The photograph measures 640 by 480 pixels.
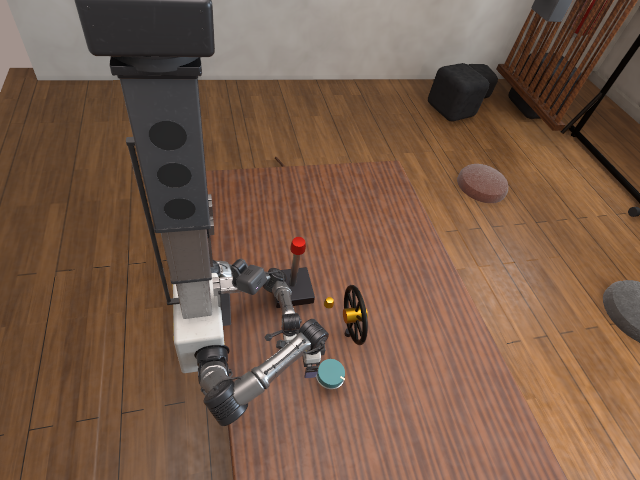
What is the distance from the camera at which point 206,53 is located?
0.826 metres

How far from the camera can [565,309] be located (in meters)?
3.482

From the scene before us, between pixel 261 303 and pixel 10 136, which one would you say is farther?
pixel 10 136

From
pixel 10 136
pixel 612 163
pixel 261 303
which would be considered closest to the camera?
pixel 261 303

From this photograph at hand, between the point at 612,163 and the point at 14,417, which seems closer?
the point at 14,417

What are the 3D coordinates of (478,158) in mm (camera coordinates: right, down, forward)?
(1701, -875, 4655)

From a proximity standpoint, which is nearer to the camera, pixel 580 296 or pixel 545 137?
pixel 580 296

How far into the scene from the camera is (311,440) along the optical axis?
1.837 meters

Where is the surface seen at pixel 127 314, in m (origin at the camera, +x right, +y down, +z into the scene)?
(-1.310, 0.507, 2.952)

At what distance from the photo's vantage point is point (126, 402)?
2.586 m

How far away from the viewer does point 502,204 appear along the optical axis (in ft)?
13.834

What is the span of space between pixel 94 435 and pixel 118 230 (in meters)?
1.544

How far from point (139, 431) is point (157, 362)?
1.378 ft

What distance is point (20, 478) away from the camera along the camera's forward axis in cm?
227.4

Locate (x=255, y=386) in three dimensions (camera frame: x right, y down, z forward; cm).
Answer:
(-18.5, 42.0, 124.3)

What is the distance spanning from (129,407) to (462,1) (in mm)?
5190

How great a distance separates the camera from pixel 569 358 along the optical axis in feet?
10.470

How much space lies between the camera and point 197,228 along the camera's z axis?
1236mm

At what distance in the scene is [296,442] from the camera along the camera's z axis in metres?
1.824

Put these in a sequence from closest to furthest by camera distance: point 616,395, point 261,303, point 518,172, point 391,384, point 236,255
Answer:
point 391,384 → point 261,303 → point 236,255 → point 616,395 → point 518,172

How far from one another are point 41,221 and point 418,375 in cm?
302.6

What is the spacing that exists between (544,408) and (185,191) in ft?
9.411

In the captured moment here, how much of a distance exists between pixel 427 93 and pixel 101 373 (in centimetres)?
465.2
